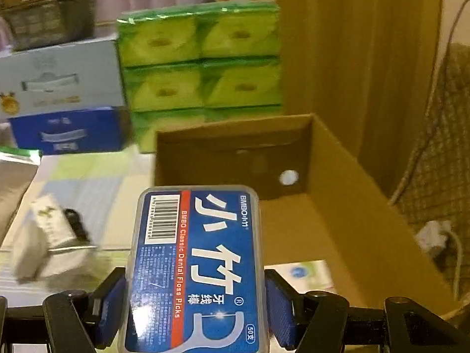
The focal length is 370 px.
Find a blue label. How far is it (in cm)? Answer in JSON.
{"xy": [194, 269], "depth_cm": 12.8}
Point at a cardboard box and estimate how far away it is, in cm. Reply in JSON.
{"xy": [324, 208], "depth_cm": 47.7}
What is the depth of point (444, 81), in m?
0.69
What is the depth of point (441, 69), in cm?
68.8
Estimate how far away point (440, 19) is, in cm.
72.0
